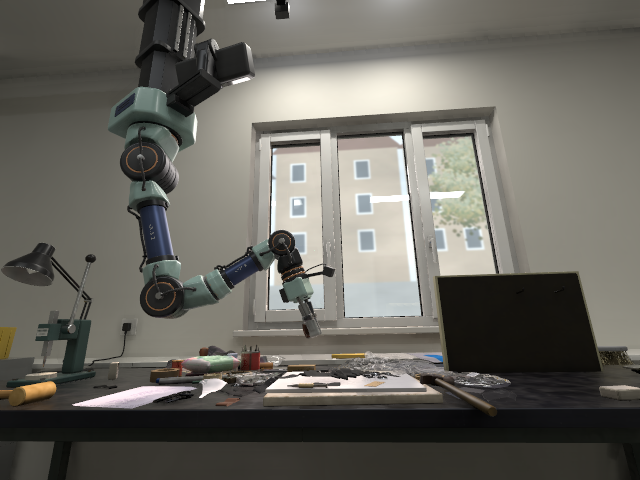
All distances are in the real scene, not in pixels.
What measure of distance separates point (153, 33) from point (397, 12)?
1438mm

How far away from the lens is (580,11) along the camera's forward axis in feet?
5.781

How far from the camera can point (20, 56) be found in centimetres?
196.9

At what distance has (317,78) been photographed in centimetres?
194.1

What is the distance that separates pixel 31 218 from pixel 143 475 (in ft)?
5.211

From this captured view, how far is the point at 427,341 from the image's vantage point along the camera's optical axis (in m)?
1.475

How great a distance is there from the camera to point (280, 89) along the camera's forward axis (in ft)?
6.362

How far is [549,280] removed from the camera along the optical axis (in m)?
1.013

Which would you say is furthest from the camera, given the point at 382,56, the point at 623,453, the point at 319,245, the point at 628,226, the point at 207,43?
the point at 319,245

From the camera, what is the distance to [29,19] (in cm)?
173.8

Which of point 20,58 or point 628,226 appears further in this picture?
point 20,58

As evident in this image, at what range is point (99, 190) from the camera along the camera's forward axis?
1840mm

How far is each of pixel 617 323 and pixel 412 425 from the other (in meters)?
1.501

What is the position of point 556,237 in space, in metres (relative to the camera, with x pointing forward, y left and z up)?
(1.562, -1.197, 0.013)

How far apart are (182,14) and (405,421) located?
121.8 centimetres

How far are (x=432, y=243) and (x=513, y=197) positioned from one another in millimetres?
508

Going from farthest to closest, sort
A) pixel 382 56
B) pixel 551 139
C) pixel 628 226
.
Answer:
pixel 382 56 > pixel 551 139 > pixel 628 226

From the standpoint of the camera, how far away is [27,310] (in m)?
1.670

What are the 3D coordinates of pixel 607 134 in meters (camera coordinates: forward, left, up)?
(1.691, -1.576, 0.578)

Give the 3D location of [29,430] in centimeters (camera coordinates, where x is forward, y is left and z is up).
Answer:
(65.4, 61.6, -40.4)

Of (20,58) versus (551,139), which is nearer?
(551,139)

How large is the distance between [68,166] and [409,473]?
2.414m

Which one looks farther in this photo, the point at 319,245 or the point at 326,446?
the point at 319,245
